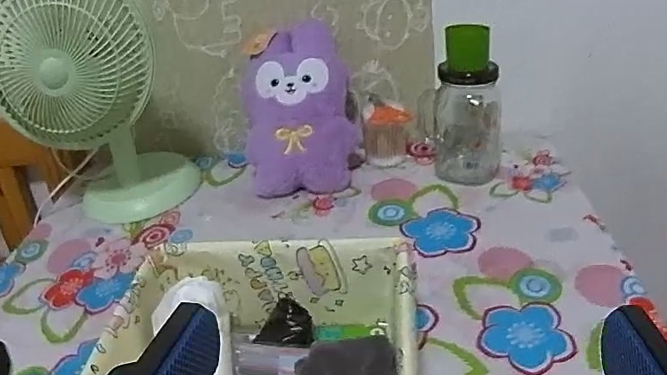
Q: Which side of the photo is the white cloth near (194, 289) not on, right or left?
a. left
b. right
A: b
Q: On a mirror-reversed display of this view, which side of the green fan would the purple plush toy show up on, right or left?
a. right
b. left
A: b
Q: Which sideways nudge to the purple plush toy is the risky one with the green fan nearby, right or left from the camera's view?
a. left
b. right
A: a
